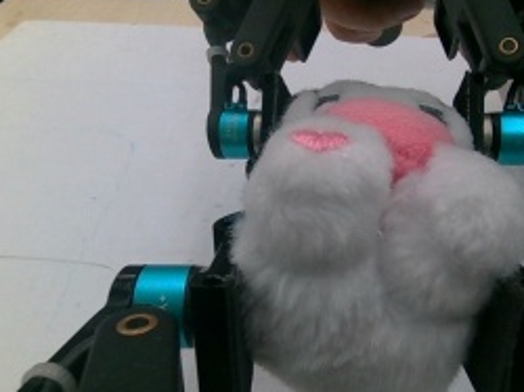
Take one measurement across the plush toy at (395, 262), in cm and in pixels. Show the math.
Real span: about 4.5 cm
Edge pixels: (250, 180), (478, 309)
Apparent span = sqrt((478 - 250)^2 + (309 - 180)^2) = 262 px
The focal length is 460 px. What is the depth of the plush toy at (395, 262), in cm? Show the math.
Distance = focal length * real span / apparent span = 460 * 4.5 / 262 = 7.9 cm
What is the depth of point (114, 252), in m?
0.286
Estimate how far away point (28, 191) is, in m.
0.321
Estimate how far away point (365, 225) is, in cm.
7.7
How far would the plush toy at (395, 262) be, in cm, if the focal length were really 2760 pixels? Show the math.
Distance = focal length * real span / apparent span = 2760 * 4.5 / 262 = 47.4 cm
